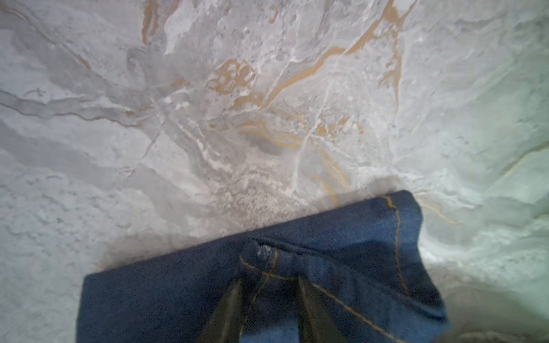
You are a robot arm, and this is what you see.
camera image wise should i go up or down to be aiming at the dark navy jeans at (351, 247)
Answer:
up
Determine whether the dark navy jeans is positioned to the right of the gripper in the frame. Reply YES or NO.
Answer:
YES
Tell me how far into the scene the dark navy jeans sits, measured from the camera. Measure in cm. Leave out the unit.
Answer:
9.8
